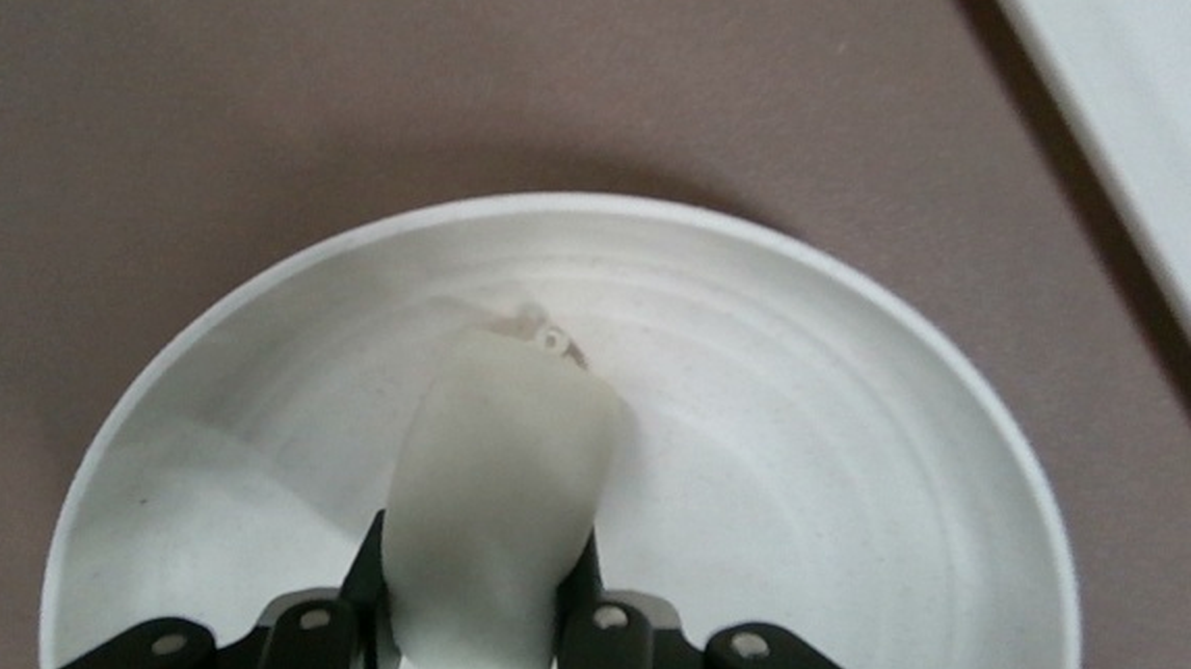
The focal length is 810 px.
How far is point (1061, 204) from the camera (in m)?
0.156
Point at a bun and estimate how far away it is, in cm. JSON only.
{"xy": [495, 487], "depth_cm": 13.1}
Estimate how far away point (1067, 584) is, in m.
0.145
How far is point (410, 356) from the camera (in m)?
0.159
